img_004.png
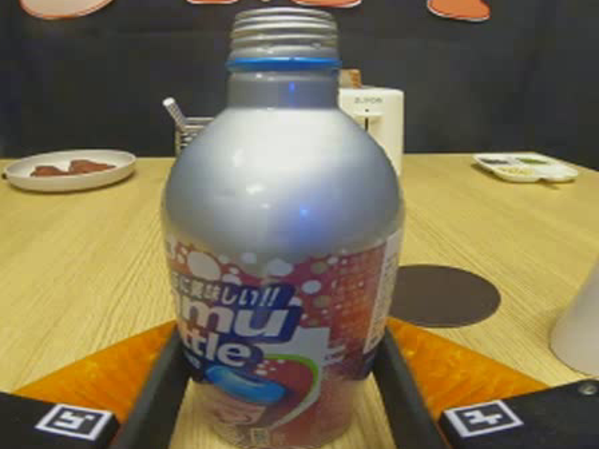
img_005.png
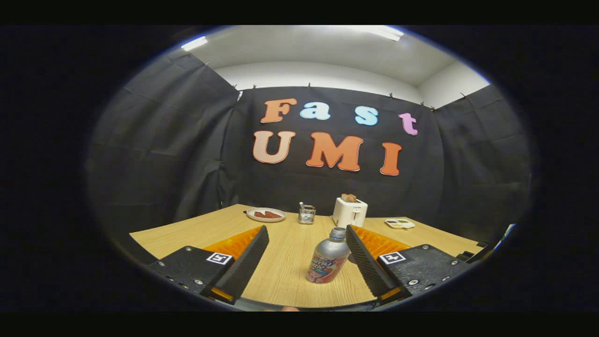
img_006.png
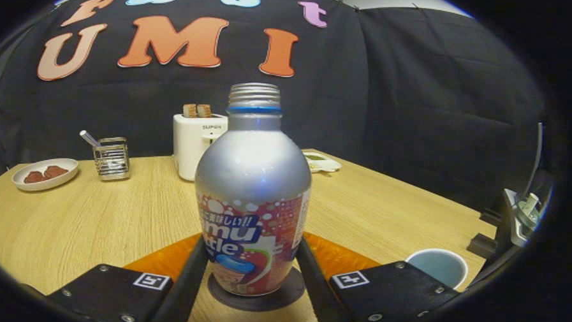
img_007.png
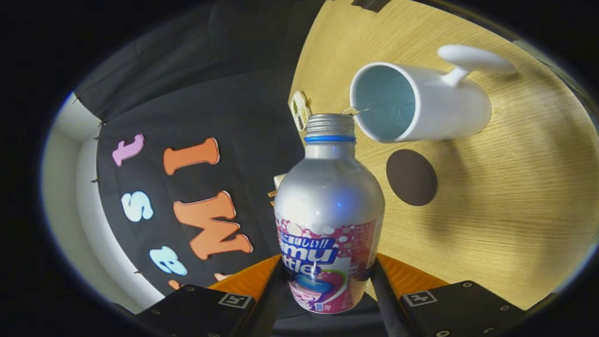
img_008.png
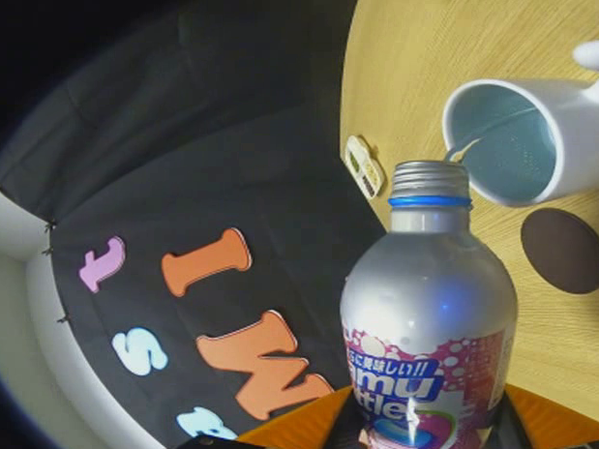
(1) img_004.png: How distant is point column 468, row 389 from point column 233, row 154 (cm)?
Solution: About 8.9 cm
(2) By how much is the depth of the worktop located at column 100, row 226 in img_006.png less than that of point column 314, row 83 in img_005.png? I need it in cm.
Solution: 87.9 cm
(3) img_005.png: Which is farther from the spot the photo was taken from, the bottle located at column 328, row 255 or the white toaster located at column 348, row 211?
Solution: The white toaster
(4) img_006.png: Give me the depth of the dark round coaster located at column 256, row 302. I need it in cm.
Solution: About 13.3 cm
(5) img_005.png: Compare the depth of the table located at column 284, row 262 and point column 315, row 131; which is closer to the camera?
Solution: The table located at column 284, row 262
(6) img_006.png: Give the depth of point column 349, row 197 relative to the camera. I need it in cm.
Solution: About 38.2 cm
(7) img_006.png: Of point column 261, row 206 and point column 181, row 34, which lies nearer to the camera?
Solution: Point column 261, row 206
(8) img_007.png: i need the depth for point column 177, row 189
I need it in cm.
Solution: About 62.9 cm
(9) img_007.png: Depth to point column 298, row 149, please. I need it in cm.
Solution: About 71.1 cm
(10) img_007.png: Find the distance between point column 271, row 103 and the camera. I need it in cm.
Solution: About 69.5 cm
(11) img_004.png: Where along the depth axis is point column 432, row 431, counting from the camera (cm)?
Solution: About 8.3 cm
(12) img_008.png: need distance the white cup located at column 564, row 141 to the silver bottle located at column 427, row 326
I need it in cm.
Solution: About 8.6 cm
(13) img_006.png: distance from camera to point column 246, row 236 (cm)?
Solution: About 10.0 cm
